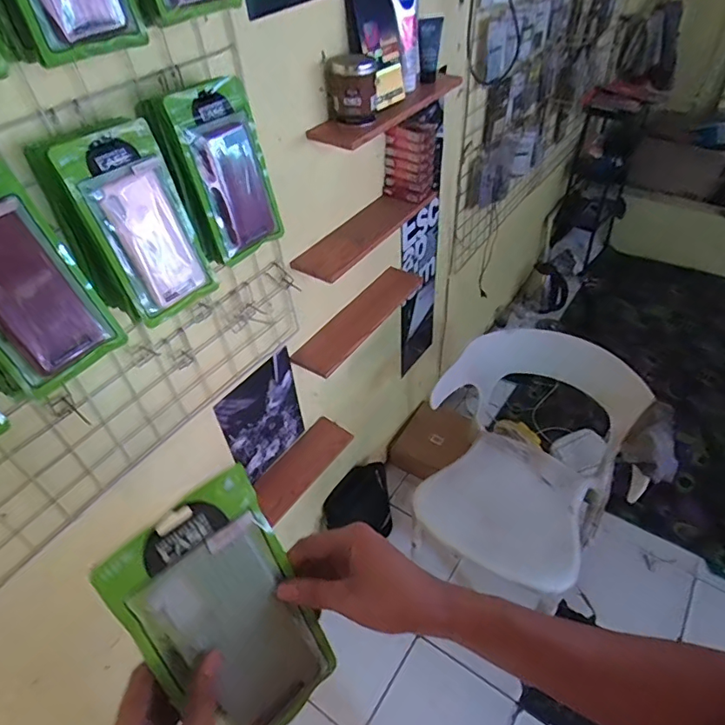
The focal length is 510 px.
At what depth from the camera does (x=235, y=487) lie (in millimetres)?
368

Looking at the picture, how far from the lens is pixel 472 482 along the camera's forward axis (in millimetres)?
1287

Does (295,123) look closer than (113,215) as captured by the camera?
No

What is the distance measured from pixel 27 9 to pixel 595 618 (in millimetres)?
1723

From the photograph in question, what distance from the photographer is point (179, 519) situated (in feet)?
1.120

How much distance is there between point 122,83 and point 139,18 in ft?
0.313

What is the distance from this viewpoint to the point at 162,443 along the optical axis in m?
0.862

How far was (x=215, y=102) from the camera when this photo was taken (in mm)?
605

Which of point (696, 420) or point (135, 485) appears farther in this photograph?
point (696, 420)

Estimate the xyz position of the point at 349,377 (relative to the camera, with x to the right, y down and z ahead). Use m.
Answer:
(-0.040, 0.049, 1.631)

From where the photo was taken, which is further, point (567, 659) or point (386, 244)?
point (386, 244)

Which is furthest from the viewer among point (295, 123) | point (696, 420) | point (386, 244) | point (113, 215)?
point (696, 420)

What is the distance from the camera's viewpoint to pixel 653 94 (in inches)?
80.78

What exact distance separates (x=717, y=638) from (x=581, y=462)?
0.623 metres

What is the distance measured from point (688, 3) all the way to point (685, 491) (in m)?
2.000

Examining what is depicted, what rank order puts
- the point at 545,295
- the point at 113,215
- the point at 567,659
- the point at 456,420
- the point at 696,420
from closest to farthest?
1. the point at 567,659
2. the point at 113,215
3. the point at 456,420
4. the point at 696,420
5. the point at 545,295

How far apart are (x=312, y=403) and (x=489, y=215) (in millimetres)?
888

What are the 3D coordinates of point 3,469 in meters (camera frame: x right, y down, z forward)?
(-0.459, 0.138, 0.652)

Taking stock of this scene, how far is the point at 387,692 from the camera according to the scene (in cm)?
124.3

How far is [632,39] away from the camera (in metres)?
1.938

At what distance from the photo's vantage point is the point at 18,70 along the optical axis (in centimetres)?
49.7

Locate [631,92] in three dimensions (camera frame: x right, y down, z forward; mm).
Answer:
(1064, -1067, 2013)

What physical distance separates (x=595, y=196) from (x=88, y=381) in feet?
7.816
